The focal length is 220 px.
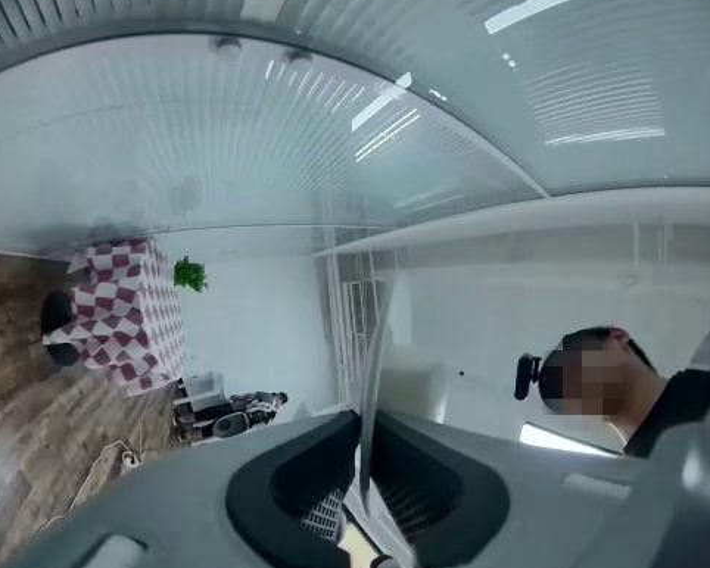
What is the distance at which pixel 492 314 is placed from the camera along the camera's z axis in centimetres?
218.4

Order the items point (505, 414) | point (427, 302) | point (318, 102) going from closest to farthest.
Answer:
1. point (318, 102)
2. point (505, 414)
3. point (427, 302)

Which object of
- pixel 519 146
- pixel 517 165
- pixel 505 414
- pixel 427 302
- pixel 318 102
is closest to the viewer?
pixel 318 102

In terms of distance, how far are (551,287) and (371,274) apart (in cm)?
273.2

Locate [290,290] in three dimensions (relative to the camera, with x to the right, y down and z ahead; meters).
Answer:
(-1.129, 0.107, 3.846)

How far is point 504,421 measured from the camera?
204.2cm

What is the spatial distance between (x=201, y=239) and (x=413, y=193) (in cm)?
145.4

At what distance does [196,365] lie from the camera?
2903mm

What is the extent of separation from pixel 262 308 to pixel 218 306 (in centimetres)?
70.7

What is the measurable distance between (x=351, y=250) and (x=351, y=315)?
110.6 cm

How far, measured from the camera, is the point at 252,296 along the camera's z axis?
11.377ft

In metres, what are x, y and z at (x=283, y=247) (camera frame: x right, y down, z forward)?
(-0.884, -0.455, 2.704)

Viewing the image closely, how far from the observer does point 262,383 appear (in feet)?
11.46

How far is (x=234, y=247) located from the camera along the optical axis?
6.791ft

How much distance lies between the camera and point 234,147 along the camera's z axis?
0.53 metres

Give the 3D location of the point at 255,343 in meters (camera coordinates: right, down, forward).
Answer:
(-1.671, 0.973, 3.465)

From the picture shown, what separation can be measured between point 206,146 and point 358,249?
10.492 feet

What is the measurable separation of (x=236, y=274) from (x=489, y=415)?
4.16 metres

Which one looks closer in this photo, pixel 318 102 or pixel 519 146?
pixel 318 102

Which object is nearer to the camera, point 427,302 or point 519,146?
point 519,146

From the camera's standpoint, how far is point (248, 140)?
514 mm

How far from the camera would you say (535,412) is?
5.696 ft

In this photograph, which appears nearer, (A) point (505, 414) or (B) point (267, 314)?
(A) point (505, 414)
